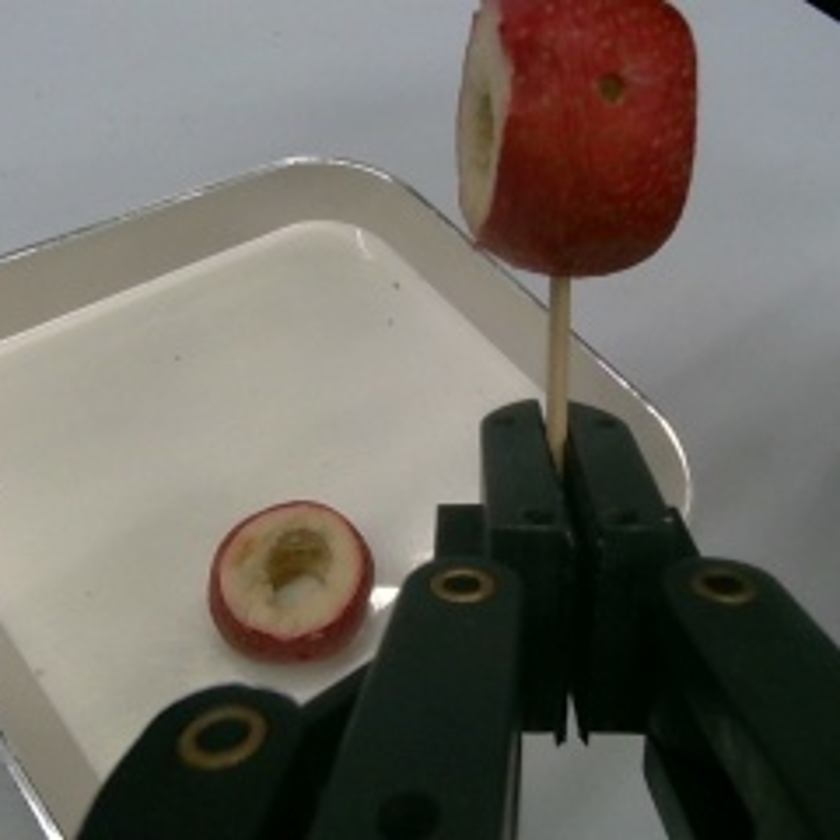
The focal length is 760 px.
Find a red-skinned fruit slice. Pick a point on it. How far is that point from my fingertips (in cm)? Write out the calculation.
Where the fingertips would meet: pixel (534, 470), depth ≈ 11.4 cm
Red-skinned fruit slice: pixel (292, 565), depth ≈ 15.3 cm
Forward = object depth - fingertip depth = 15.3 - 11.4 = 3.9 cm
Right of the fingertips ≈ -4.5 cm
Down from the fingertips ≈ 2.2 cm
Distance = √(forward² + right² + down²) = √(3.9² + (-4.5)² + 2.2²) = 6.3 cm
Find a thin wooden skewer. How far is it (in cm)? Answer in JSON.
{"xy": [554, 442], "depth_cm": 9.6}
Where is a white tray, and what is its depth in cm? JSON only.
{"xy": [253, 348], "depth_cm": 19.7}
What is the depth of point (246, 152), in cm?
24.4
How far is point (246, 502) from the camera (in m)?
0.171
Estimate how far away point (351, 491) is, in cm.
17.9
